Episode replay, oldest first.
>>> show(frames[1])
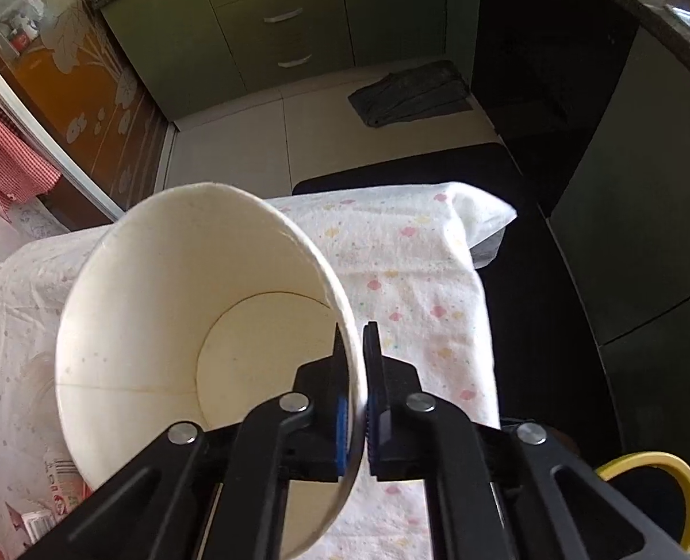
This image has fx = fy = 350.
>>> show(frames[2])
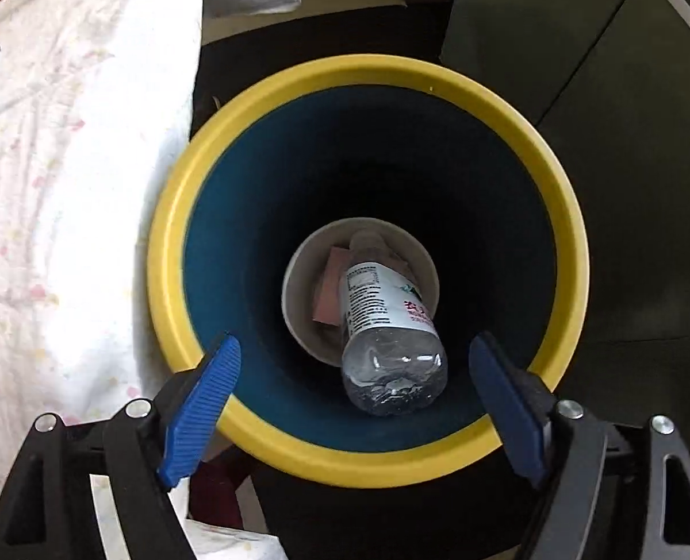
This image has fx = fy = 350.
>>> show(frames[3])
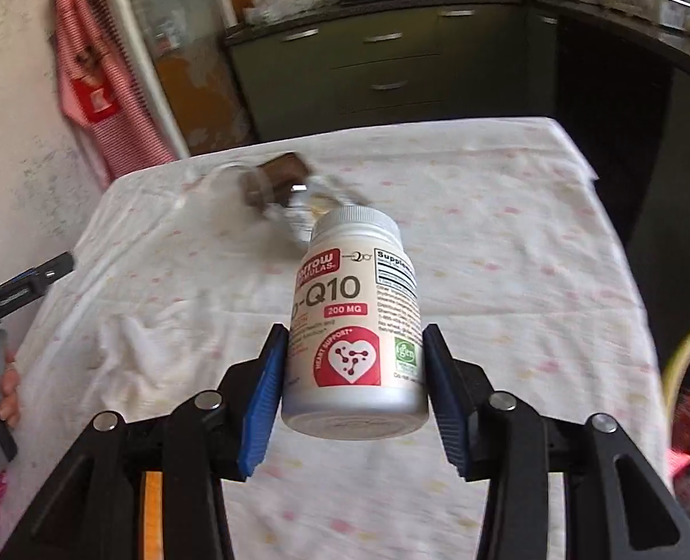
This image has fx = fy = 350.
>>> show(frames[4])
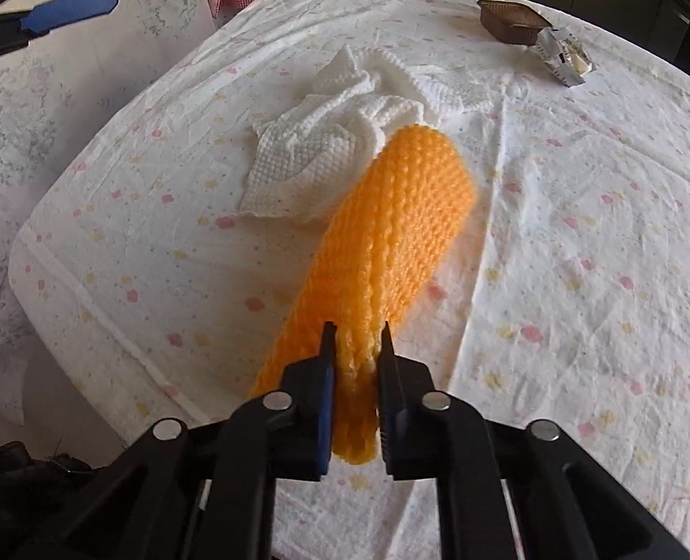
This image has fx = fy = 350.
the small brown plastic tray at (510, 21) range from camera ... 25.4cm.
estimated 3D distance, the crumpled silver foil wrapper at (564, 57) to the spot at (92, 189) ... 40.3cm.
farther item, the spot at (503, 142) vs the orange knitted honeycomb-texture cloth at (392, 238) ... The spot at (503, 142).
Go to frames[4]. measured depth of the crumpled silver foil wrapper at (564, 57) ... 21.5cm.
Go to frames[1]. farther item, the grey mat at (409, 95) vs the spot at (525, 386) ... The grey mat at (409, 95).
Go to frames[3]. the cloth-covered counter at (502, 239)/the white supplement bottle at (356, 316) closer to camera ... The white supplement bottle.
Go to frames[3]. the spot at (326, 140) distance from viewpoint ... 37.1cm.
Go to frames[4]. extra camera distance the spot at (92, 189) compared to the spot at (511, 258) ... 4.6cm.
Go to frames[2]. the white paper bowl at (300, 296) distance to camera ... 29.8cm.
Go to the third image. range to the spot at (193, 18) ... 97.9cm.
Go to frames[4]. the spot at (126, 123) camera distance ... 24.8cm.
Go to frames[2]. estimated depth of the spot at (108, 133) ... 13.5cm.
